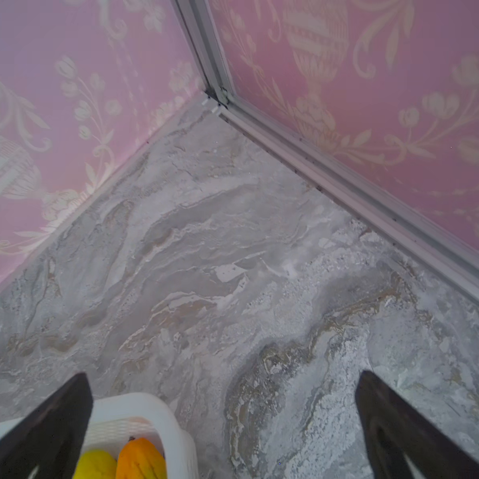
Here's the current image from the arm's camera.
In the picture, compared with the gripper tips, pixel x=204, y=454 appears lower.
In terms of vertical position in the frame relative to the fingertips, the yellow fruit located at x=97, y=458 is further down.
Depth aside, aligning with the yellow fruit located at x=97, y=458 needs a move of 11.3 centimeters left and 20.0 centimeters down.
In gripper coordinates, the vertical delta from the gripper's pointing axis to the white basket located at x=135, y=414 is 9.9 centimeters down.
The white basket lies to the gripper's left.
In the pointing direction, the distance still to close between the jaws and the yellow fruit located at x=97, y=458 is 7.5 centimeters.
